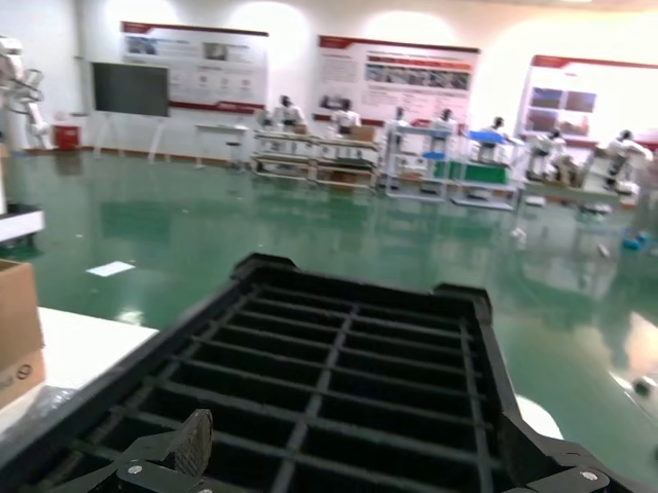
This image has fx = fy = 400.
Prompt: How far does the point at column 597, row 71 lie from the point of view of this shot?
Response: 5.50 m

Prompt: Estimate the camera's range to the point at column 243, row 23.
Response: 5.99 m

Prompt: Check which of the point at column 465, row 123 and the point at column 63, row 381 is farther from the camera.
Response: the point at column 465, row 123

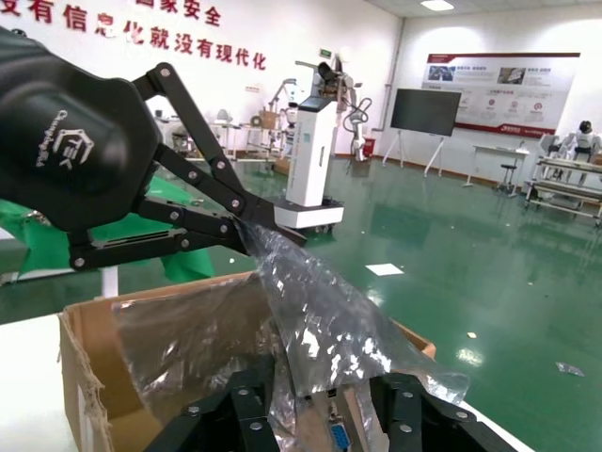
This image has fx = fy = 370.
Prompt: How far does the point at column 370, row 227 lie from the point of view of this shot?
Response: 3.73 m

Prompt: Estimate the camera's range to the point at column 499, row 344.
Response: 2.08 m

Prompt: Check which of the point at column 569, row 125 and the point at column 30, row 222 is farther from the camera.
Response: the point at column 569, row 125

